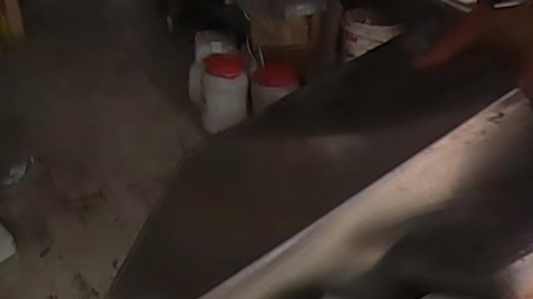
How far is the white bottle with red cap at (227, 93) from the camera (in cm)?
156.2
